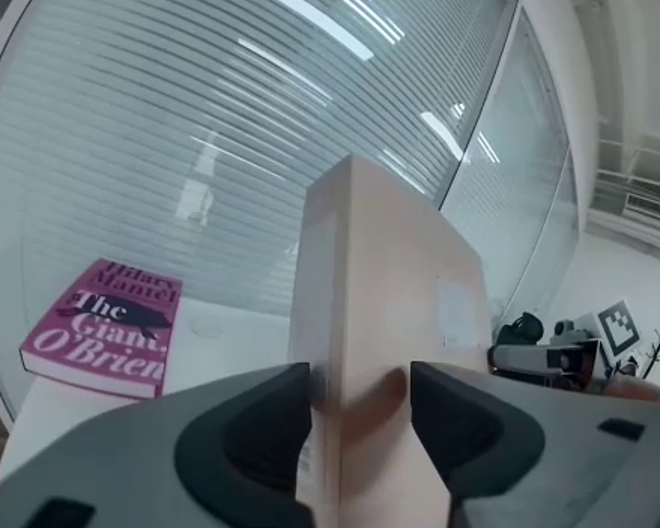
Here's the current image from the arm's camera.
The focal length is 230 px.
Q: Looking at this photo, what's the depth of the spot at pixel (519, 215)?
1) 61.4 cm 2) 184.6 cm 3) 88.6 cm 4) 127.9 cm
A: 3) 88.6 cm
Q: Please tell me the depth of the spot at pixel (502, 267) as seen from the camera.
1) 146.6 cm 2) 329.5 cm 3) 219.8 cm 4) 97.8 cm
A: 4) 97.8 cm
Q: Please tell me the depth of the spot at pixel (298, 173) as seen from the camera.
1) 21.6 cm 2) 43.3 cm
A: 2) 43.3 cm
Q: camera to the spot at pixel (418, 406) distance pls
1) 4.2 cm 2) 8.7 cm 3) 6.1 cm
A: 2) 8.7 cm
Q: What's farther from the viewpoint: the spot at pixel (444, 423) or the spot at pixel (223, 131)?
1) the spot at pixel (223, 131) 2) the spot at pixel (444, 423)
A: 1) the spot at pixel (223, 131)
